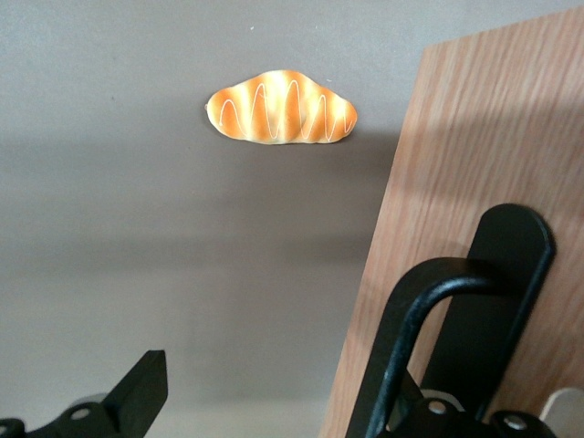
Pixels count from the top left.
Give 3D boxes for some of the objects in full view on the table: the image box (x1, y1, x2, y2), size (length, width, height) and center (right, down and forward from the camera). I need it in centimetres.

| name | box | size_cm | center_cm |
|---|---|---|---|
| toy bread | [205, 70, 358, 144] | [13.0, 5.9, 3.8] | [-0.8, -10.0, 31.9] |

